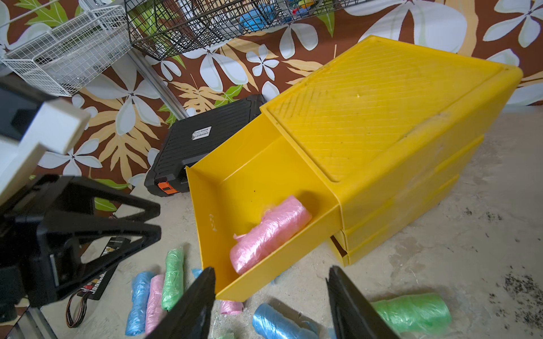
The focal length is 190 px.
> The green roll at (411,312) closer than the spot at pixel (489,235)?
Yes.
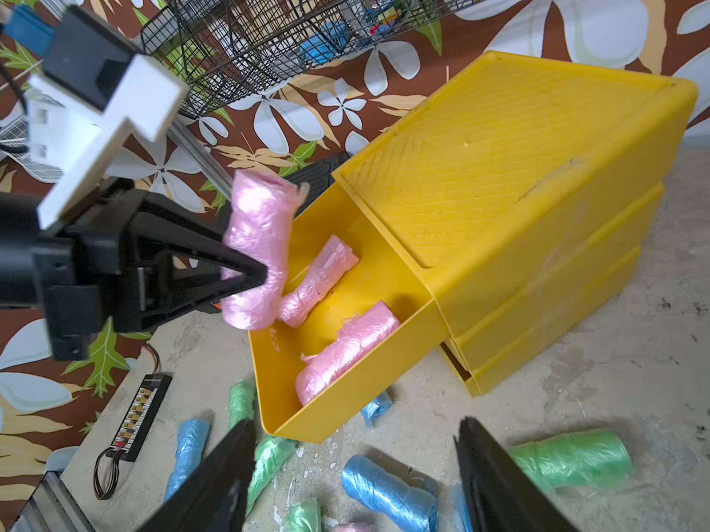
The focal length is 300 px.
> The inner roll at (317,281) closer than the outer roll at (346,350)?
No.
